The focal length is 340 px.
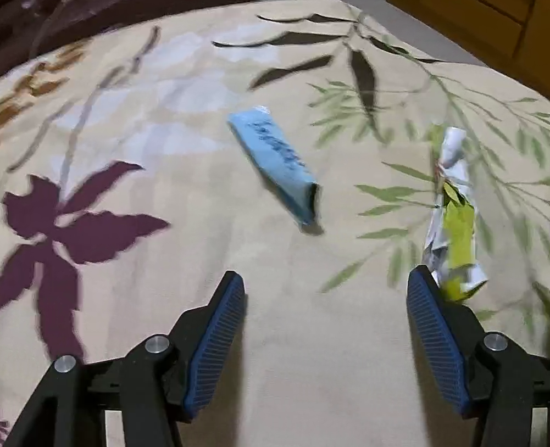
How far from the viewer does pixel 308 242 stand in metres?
0.138

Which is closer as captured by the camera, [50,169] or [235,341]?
[235,341]

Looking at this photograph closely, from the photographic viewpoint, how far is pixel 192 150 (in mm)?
174

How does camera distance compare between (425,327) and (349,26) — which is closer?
(425,327)

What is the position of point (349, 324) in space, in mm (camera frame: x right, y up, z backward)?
(26, -37, -117)

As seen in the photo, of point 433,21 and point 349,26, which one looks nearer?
point 349,26

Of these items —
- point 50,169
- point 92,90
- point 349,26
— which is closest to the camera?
point 50,169

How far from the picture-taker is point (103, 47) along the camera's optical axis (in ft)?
1.030

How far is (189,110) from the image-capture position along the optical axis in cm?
19.2

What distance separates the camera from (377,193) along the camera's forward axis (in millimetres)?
148

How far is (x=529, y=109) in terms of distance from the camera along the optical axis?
0.561 feet

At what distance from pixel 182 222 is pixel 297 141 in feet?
0.232

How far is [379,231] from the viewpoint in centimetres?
13.7

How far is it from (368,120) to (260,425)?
0.156 m

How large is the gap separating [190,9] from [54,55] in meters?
1.478

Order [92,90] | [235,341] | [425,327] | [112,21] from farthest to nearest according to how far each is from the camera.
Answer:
[112,21] → [92,90] → [235,341] → [425,327]

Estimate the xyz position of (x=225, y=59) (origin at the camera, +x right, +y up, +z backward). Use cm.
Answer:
(-4.4, 13.2, -25.2)

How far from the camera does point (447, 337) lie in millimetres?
76

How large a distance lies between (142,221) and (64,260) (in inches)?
1.83

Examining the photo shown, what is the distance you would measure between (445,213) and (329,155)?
0.067 m

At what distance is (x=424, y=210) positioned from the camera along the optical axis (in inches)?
5.55

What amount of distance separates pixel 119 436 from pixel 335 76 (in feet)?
0.753

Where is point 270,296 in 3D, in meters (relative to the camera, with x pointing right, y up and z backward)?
(-0.002, -0.028, -0.127)
